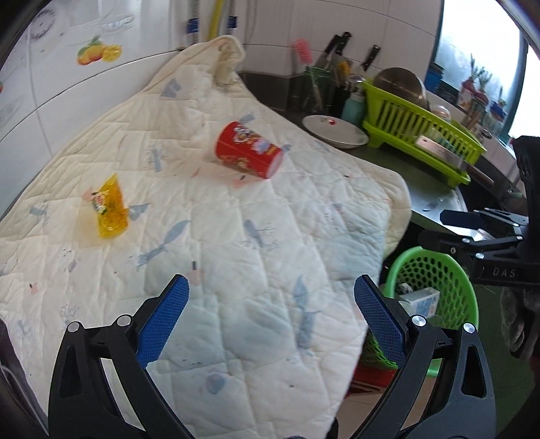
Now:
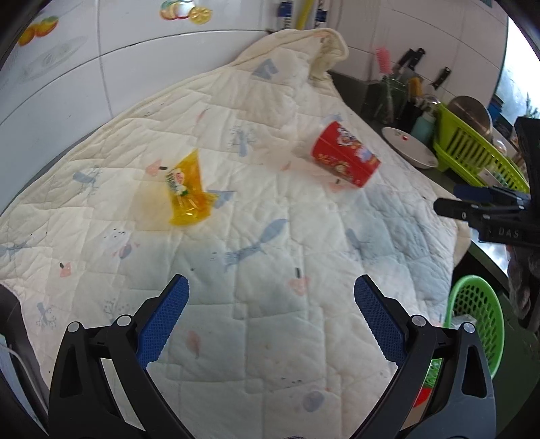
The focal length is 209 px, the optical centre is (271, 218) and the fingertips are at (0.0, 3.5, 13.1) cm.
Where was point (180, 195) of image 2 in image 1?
[101, 214]
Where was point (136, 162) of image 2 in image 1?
[74, 192]
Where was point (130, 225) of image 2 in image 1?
[74, 244]
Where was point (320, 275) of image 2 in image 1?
[214, 265]
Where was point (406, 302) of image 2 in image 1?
[314, 284]
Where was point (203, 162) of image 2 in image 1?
[124, 183]
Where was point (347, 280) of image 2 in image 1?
[241, 268]
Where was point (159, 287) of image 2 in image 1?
[94, 290]
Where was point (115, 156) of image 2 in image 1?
[58, 189]
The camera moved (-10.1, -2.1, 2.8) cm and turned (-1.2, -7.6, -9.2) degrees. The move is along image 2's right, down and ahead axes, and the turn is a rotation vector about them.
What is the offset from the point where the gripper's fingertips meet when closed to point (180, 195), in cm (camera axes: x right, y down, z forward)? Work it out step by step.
Match in image 1: (101, 214)
Lens distortion: too large to triangulate
Depth by eye ≈ 22.5 cm
Right of the camera ≈ -10.6 cm
Down from the camera ≈ -2.6 cm
From the fingertips = (right, down, depth) - fingertips = (-10.6, -2.6, 22.5) - (0.0, 3.5, 13.1) = (-10.6, -6.1, 9.4) cm
Between the fingers? no
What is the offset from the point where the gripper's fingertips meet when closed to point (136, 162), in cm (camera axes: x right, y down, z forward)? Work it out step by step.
Match in image 1: (74, 192)
Lens distortion: too large to triangulate
Depth by eye ≈ 25.4 cm
Right of the camera ≈ -20.1 cm
Down from the camera ≈ -8.3 cm
From the fingertips = (right, down, depth) - fingertips = (-20.1, -8.3, 25.4) - (0.0, 3.5, 13.1) = (-20.1, -11.8, 12.3) cm
Between the fingers? no
